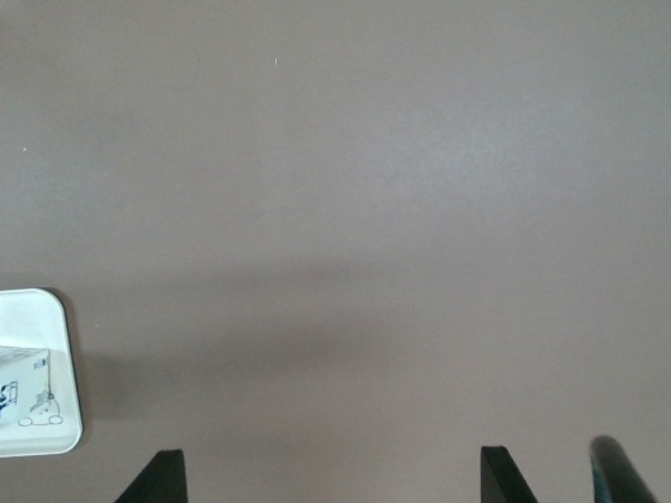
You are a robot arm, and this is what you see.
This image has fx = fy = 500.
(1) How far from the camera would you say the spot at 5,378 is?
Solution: About 613 mm.
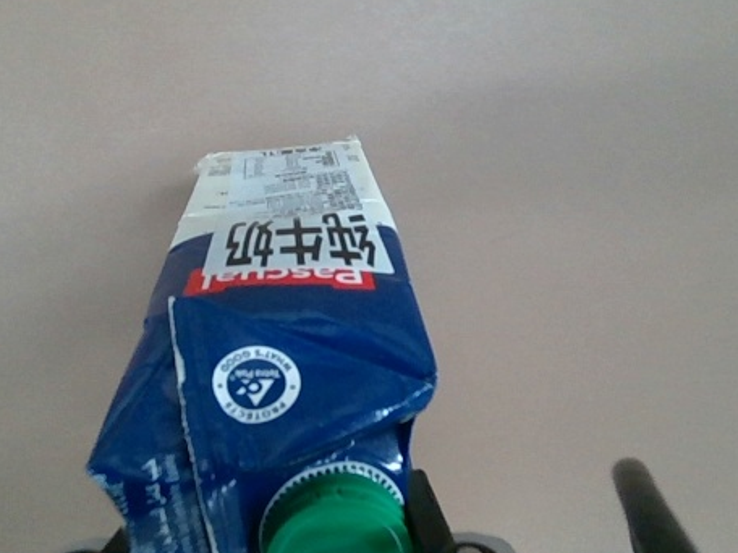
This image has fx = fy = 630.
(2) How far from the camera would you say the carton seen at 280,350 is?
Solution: About 133 mm.
